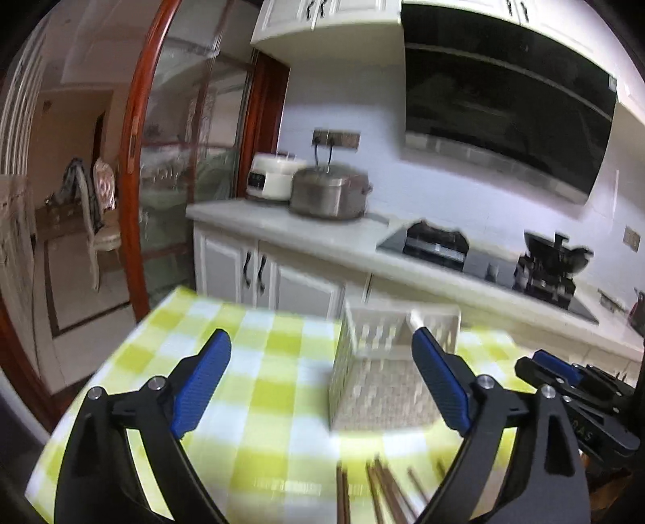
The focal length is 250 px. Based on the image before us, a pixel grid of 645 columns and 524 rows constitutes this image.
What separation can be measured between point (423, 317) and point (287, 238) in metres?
0.505

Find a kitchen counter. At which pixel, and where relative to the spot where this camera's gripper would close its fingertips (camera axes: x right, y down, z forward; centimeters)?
(322, 238), offset (0.3, -11.1, 56.5)

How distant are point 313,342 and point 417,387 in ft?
0.755

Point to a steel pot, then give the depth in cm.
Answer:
(331, 193), 84.7 cm

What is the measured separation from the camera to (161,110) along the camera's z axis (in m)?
0.734

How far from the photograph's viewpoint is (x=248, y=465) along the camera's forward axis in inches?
7.59

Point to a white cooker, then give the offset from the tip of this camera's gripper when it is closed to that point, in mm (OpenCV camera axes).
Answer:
[274,177], offset (-201, -408, 868)

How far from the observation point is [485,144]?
736mm

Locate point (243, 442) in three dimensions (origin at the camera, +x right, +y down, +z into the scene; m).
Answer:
(-0.088, 0.200, 0.219)

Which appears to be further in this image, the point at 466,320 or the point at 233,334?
the point at 466,320

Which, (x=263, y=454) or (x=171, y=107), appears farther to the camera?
(x=171, y=107)

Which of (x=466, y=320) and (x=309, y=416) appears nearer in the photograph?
(x=309, y=416)

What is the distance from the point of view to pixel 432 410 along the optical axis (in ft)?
0.775

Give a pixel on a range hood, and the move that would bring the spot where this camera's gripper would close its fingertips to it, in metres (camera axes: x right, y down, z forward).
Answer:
(503, 100), offset (0.661, -0.632, 0.436)

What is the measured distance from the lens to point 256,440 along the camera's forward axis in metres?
0.226

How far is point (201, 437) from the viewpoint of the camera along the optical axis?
21.0cm

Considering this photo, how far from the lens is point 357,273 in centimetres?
65.5

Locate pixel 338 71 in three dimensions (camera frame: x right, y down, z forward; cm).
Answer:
(8.8, -102.0, 101.9)

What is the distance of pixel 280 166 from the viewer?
3.266 ft

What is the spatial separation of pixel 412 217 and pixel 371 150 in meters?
0.375

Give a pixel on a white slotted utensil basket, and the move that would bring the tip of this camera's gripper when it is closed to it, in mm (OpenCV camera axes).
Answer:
[386, 362], offset (56, 49, 67)

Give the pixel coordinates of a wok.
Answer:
(556, 253)

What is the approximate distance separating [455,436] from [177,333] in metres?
0.462
